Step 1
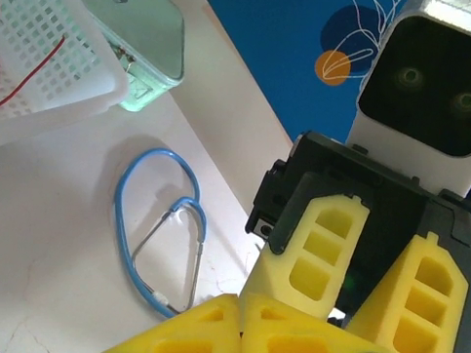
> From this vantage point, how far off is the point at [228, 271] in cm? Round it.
60 centimeters
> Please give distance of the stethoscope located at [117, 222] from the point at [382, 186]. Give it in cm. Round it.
37 centimeters
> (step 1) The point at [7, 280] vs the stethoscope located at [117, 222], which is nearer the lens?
the point at [7, 280]
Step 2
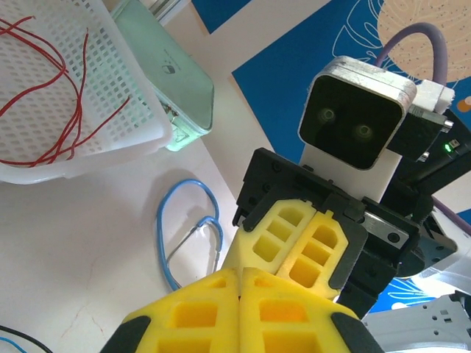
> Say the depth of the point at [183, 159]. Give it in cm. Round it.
61 centimeters
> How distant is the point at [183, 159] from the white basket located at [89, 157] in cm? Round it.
32 centimeters
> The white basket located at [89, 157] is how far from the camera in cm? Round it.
29 centimeters
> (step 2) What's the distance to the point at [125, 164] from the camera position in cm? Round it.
47 centimeters
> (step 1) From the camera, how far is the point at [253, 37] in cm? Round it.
70 centimeters
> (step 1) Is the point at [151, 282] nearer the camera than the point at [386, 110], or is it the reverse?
the point at [386, 110]
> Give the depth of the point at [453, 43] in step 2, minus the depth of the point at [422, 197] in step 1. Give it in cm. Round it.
43 centimeters
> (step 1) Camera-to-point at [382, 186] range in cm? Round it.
14 centimeters
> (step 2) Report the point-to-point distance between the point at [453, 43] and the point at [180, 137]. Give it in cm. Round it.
57 centimeters
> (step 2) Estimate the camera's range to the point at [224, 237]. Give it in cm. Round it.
61 centimeters
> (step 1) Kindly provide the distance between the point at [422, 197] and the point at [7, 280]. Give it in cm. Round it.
34 centimeters
